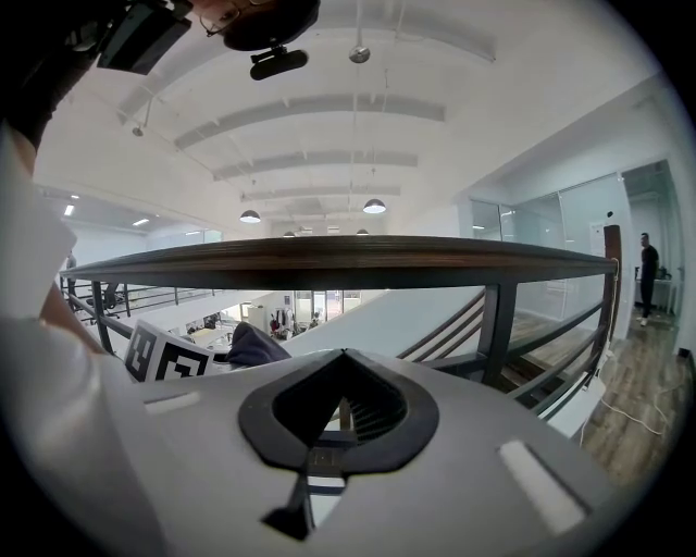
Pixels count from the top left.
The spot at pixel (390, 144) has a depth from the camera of 2.85 meters.
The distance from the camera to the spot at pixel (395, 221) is 5.65 meters.
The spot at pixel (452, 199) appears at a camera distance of 2.47 meters.
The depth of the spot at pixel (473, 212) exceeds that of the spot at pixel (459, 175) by 0.65 meters.
